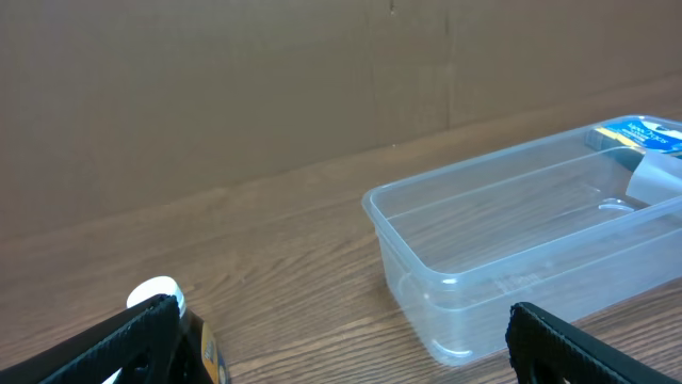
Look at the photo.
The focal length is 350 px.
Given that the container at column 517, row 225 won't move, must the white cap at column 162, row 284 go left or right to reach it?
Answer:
right
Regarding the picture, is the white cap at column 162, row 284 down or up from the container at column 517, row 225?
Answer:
down
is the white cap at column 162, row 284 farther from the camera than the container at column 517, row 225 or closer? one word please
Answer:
closer
